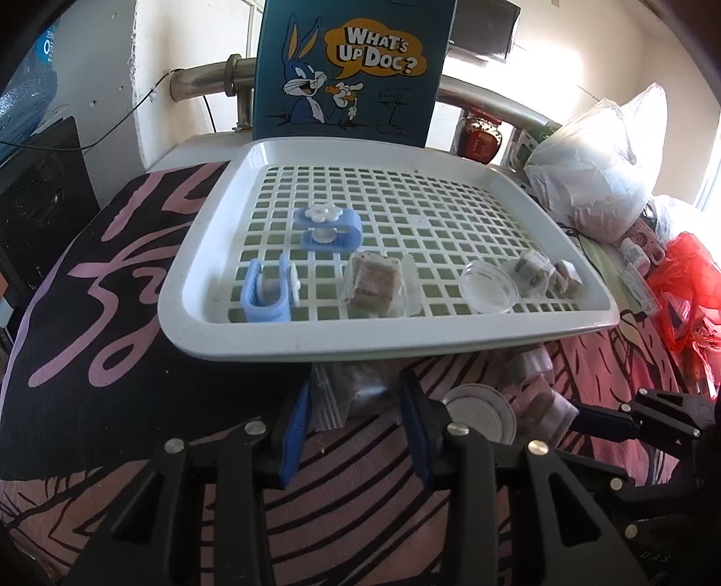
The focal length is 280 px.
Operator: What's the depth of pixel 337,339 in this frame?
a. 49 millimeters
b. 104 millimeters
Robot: b
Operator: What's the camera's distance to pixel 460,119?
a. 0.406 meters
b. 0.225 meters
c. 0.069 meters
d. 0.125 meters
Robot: a
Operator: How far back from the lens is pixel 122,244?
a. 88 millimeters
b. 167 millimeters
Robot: b
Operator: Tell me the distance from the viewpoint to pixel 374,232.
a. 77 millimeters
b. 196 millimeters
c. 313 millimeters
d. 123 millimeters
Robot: b
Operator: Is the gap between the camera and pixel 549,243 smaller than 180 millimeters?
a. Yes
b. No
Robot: b
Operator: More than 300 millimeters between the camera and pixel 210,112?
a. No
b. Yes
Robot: b
